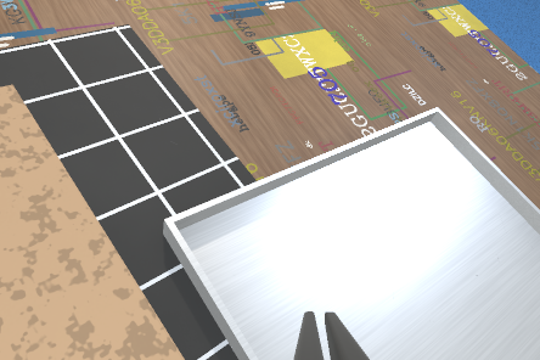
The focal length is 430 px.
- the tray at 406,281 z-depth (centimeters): 24.4
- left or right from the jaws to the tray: right
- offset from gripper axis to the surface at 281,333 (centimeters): 1.3 to the left, then 3.9 down
